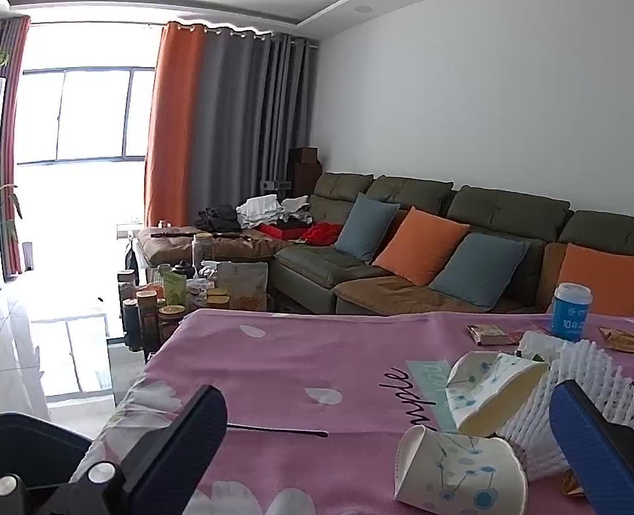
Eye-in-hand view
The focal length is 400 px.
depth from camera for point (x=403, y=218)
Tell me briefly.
Point (x=403, y=218) sits about 2.28 m away.

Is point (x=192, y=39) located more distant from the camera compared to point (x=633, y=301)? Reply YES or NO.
YES

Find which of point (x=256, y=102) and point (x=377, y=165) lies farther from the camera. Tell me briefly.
That would be point (x=256, y=102).

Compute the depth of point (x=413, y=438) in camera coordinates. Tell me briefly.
Its depth is about 0.23 m.

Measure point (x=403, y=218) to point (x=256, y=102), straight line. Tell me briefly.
Around 2.19 m.

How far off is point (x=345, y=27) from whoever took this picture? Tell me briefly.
Around 3.36 m.

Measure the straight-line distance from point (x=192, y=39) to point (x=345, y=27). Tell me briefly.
I'd say 1.45 m.

